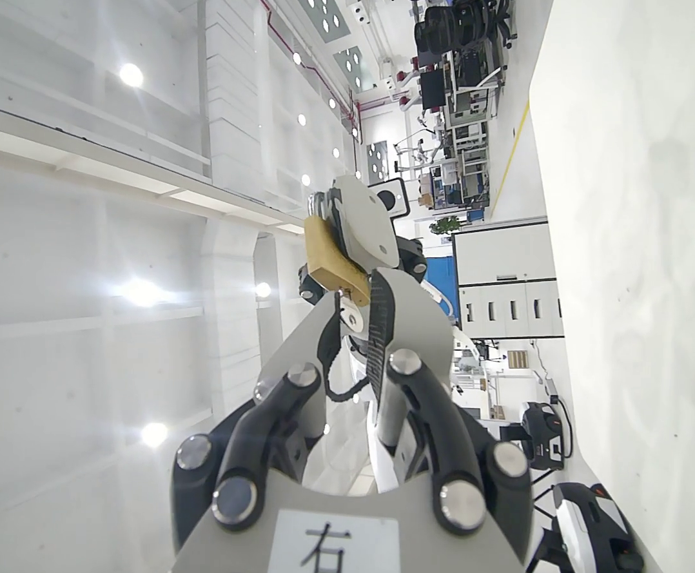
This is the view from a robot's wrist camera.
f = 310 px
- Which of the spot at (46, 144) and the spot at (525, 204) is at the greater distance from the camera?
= spot at (525, 204)
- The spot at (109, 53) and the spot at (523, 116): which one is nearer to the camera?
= spot at (523, 116)
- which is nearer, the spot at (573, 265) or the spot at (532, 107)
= spot at (573, 265)
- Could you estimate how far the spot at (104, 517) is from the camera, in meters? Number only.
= 3.60
